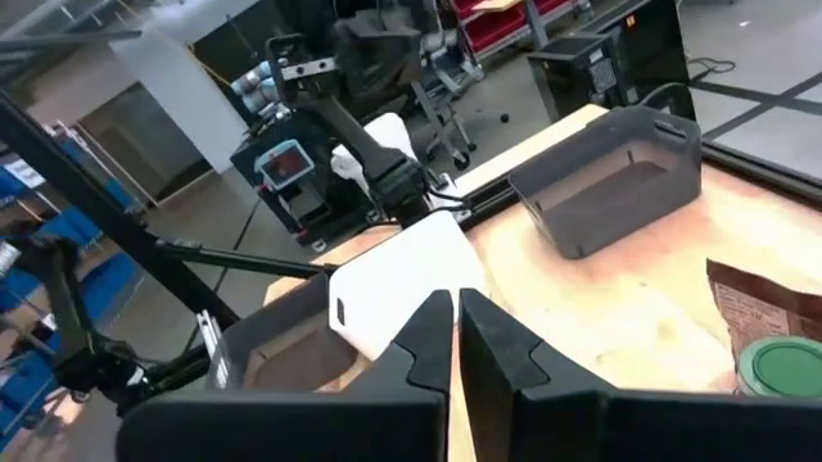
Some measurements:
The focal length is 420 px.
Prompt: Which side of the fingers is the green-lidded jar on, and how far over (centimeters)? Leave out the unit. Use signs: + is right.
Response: 18.4

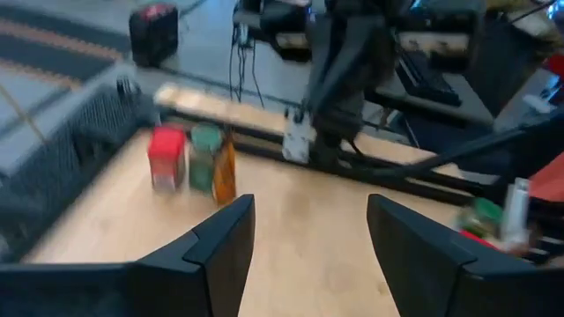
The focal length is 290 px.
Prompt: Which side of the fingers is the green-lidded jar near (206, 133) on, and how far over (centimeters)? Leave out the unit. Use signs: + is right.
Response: -12.6

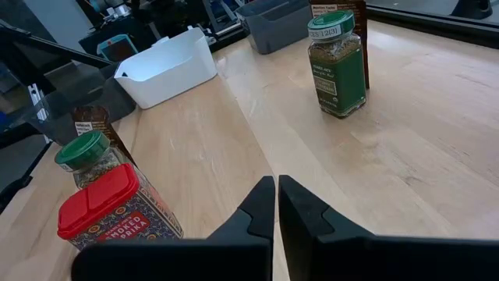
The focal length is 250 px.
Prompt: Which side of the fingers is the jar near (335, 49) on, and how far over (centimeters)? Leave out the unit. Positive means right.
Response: 6.8

